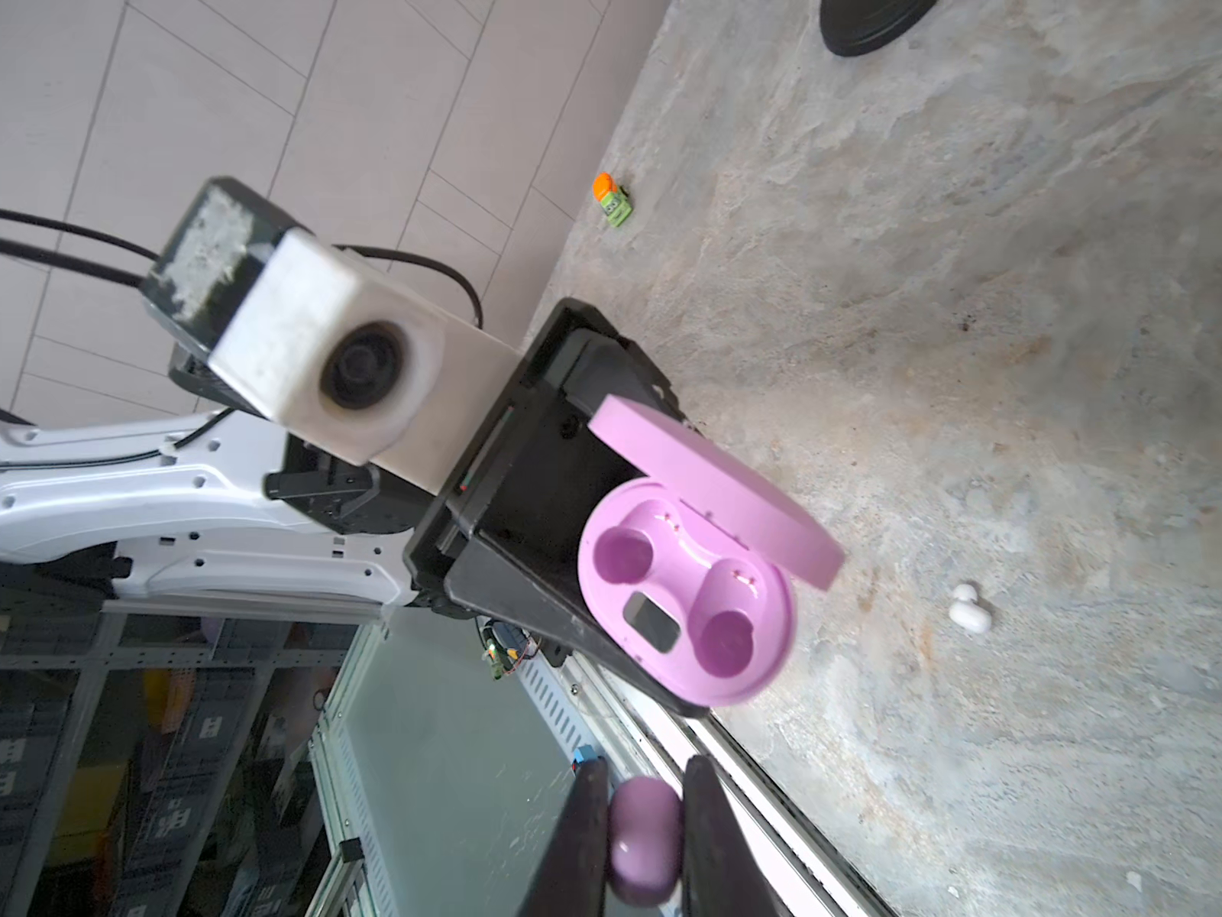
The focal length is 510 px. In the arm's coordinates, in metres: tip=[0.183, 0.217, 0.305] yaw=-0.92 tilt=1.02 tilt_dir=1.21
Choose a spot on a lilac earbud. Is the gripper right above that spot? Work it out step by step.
Lilac earbud: pixel (643, 841)
Spot straight below the gripper: (948, 717)
Error right in the picture ≈ 0.009 m (as if seen from straight overhead; perspective puts the point's pixel left of the landing spot)
Error up in the picture ≈ -0.005 m
Picture right, in the arm's axes = (cos(yaw), sin(yaw)) = (cos(-0.92), sin(-0.92)) = (0.606, -0.796)
Picture up, in the arm's axes = (-sin(yaw), cos(yaw)) = (0.796, 0.606)
Move = error right * picture right + error up * picture up = 0.009 * (0.606, -0.796) + (-0.005) * (0.796, 0.606) = (0.001, -0.010) m
Target = tip + move = (0.183, 0.217) + (0.001, -0.010) = (0.184, 0.207) m
Length of the move = sqrt(0.001^2 + (-0.010)^2) = 0.010 m
Lined up (within 0.02 m)? 0.010 < 0.02, so yes
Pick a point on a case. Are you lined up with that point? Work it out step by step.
Case: pixel (683, 587)
Spot straight below the gripper: (948, 717)
Error right in the picture ≈ -0.002 m
Error up in the picture ≈ 0.038 m
Picture right, in the arm's axes = (cos(yaw), sin(yaw)) = (cos(-0.92), sin(-0.92)) = (0.606, -0.796)
Picture up, in the arm's axes = (-sin(yaw), cos(yaw)) = (0.796, 0.606)
Move = error right * picture right + error up * picture up = -0.002 * (0.606, -0.796) + 0.038 * (0.796, 0.606) = (0.029, 0.025) m
Target = tip + move = (0.183, 0.217) + (0.029, 0.025) = (0.212, 0.242) m
Length of the move = sqrt(0.029^2 + 0.025^2) = 0.038 m
Lined up (within 0.02 m)? 0.038 >= 0.02, so no
